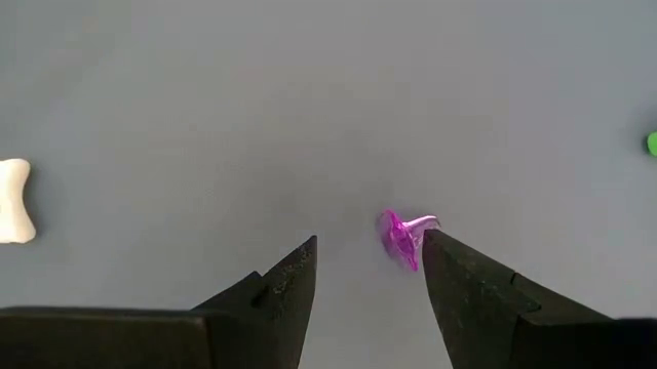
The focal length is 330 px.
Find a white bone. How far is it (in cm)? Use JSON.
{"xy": [16, 227], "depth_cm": 9.8}
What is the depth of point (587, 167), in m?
0.144
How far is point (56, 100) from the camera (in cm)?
10.6
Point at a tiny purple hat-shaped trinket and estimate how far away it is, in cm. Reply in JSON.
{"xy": [402, 234], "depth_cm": 12.5}
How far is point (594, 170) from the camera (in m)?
0.144
